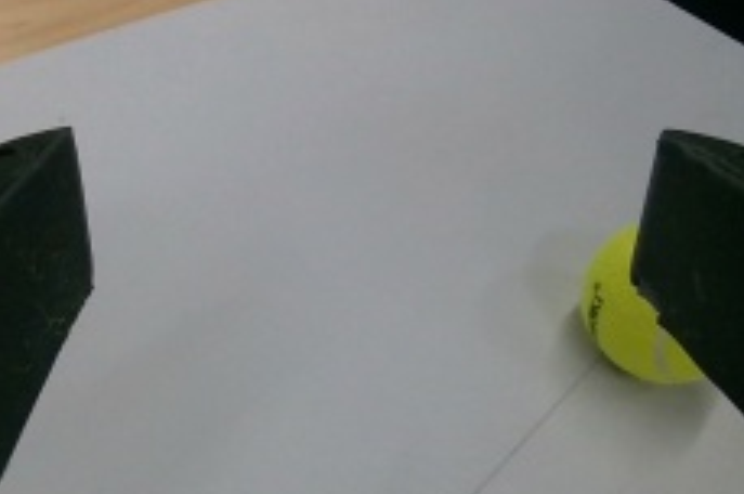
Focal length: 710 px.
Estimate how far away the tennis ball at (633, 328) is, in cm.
27.3
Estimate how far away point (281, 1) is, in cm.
45.3
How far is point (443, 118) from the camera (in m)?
0.40
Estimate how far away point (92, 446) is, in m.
0.24
